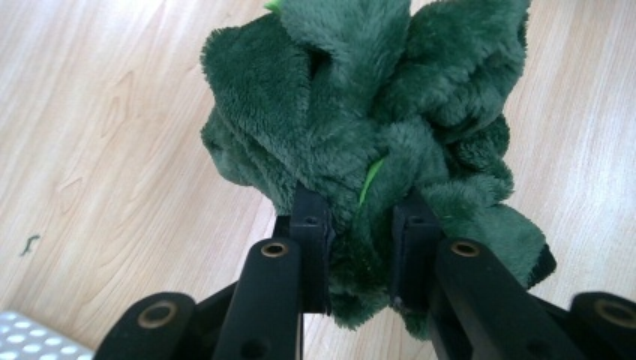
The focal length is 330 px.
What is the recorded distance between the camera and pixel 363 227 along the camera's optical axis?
84 millimetres

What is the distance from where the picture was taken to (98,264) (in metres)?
0.25

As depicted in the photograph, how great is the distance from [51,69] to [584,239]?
43.6 centimetres

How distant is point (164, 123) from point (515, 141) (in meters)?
0.27

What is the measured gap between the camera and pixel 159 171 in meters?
0.26

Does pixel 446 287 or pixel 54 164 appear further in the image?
pixel 54 164

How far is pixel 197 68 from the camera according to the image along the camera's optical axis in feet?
0.88

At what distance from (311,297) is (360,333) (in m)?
0.16

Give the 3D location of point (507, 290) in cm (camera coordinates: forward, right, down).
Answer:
(5.8, 3.4, 2.0)

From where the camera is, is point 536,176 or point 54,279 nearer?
point 536,176

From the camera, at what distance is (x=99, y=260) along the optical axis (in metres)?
0.25

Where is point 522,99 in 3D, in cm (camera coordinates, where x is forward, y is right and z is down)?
(23.2, 14.6, -5.8)

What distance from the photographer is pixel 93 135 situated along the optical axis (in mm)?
268

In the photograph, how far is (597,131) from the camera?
0.728ft

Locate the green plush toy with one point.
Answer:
(360, 113)

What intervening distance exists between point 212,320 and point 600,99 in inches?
11.15

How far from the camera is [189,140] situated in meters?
0.26

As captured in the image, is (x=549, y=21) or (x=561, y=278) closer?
(x=561, y=278)
